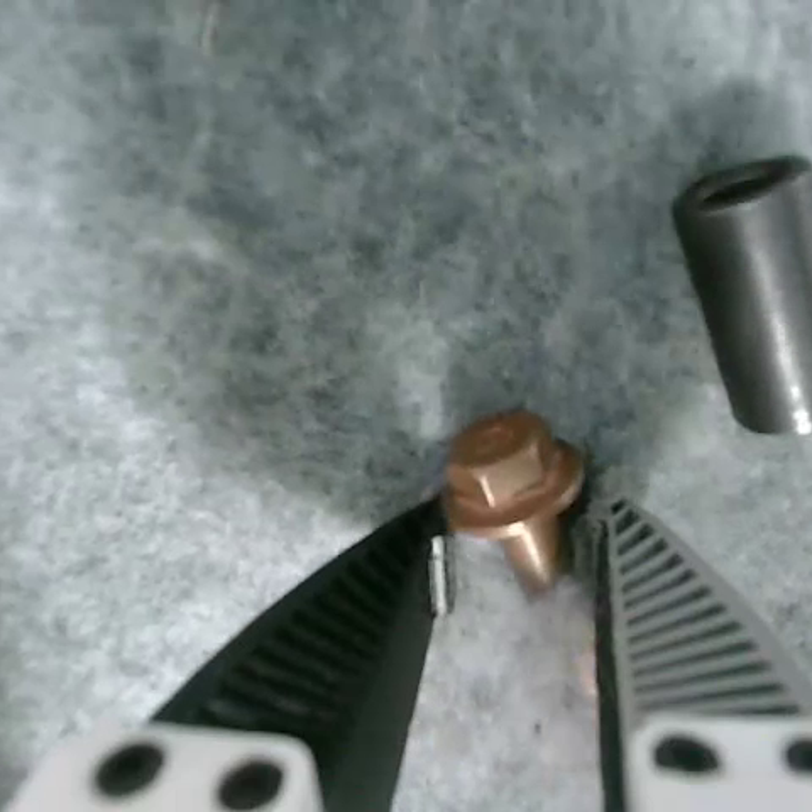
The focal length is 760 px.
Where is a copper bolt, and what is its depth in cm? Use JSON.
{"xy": [511, 477], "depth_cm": 10.8}
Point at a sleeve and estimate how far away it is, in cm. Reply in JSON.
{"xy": [767, 295], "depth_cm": 10.4}
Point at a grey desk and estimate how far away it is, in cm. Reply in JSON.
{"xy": [137, 337], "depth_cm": 10.0}
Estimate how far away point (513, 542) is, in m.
0.113
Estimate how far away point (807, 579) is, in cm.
12.9
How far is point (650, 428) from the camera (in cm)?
11.5
